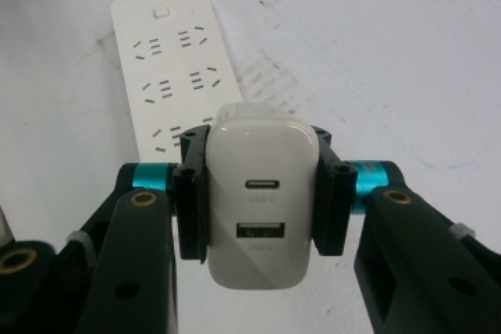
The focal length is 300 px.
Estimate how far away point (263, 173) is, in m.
0.089
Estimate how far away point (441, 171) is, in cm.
24.0
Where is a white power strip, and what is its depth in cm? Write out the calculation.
Position in the image: (180, 80)
Edge pixels: (125, 85), (230, 64)
Size in the image = √((230 − 125)² + (85 − 64)²) = 107 px
Physical size ≈ 8.6 cm
Distance = focal length × physical size / size in the image = 300 × 8.6 / 107 = 24.1 cm
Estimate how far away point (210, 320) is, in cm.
21.4
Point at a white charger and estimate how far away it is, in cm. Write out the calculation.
Position in the image: (262, 146)
Edge pixels: (209, 196), (313, 196)
Size in the image = 313 − 209 = 104 px
Physical size ≈ 3.2 cm
Distance = focal length × physical size / size in the image = 300 × 3.2 / 104 = 9.2 cm
